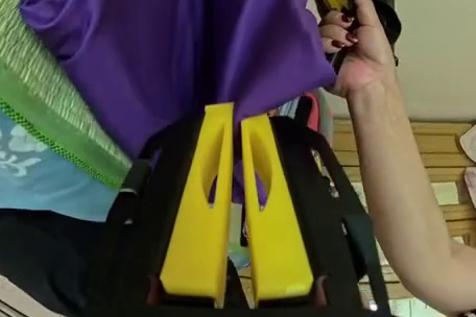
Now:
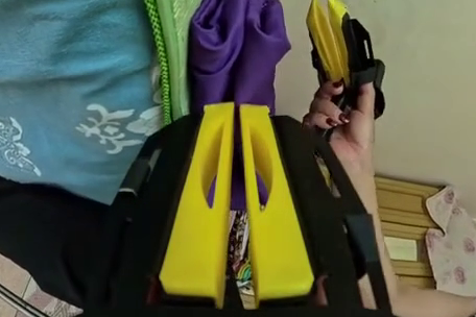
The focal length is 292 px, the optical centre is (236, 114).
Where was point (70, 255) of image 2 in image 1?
[55, 276]
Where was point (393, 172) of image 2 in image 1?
[418, 114]
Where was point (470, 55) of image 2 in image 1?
out of view
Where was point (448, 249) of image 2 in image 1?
out of view
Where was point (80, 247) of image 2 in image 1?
[63, 266]
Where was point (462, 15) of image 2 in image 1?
out of view
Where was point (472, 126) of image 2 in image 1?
out of view
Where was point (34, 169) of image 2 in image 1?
out of view
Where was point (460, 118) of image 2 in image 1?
out of view
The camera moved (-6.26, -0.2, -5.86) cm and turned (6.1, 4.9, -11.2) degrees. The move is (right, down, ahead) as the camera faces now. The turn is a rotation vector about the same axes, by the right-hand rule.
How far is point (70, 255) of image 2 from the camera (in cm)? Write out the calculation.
Match in image 1: (55, 276)
Lens distortion: too large to triangulate
Estimated depth ≈ 27.4 cm
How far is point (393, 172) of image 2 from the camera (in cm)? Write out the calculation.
Match in image 1: (418, 114)
Lens distortion: too large to triangulate
Estimated depth ≈ 178.2 cm
